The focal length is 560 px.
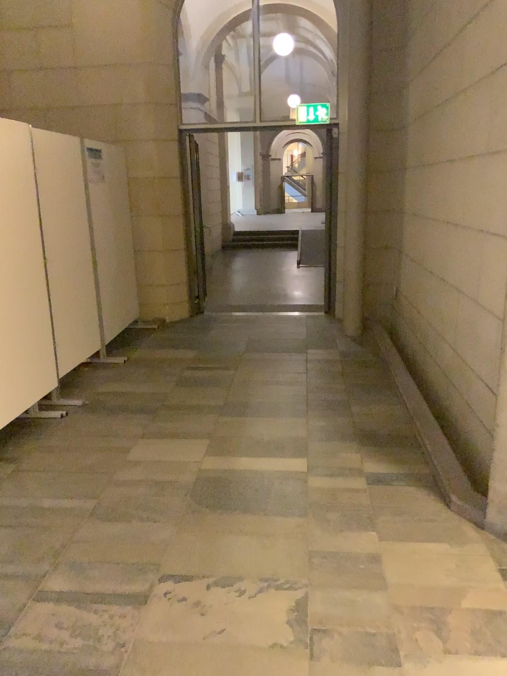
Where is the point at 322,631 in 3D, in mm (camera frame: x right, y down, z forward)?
(242, 1042, 1946)

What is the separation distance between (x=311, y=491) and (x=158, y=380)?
201cm

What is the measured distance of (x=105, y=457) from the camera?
325 centimetres

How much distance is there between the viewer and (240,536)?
2482 millimetres

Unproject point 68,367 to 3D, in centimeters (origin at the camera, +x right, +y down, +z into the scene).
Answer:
(-144, 29, 440)

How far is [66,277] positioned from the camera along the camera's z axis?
4273 mm

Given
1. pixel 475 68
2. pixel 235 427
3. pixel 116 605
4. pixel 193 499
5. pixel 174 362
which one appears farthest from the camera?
pixel 174 362

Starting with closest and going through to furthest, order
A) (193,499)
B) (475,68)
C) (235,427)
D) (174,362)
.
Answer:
(193,499) < (475,68) < (235,427) < (174,362)

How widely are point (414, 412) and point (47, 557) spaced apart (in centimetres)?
241

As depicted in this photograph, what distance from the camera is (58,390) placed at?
4.24 meters

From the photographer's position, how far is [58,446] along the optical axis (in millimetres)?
3387

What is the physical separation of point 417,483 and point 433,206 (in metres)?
2.19

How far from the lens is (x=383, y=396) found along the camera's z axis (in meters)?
4.12

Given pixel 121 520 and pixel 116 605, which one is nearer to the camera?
pixel 116 605

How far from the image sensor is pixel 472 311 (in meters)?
3.22

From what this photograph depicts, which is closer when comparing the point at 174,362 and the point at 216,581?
the point at 216,581

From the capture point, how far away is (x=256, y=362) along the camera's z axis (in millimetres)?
4891

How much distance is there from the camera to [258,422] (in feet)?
12.1

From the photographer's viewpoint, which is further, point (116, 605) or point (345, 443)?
point (345, 443)

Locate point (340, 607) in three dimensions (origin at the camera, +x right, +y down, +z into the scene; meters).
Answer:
(0.32, 1.01, 2.05)

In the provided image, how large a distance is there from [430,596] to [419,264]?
10.0 feet

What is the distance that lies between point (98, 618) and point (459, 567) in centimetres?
140

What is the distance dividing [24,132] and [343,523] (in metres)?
2.94
